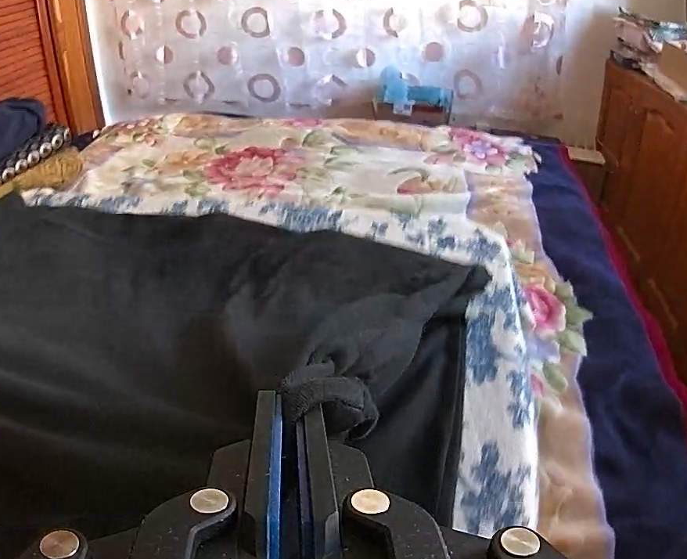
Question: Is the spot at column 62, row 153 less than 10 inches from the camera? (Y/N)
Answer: N

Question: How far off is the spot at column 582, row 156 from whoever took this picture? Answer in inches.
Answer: Around 75.5 inches

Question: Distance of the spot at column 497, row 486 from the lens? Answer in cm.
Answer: Around 25.1 centimeters

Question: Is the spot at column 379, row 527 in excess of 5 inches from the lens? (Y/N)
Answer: N

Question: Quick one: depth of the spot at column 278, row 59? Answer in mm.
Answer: Around 2041 millimeters

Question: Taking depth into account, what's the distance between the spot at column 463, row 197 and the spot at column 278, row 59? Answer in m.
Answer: Around 1.373 meters

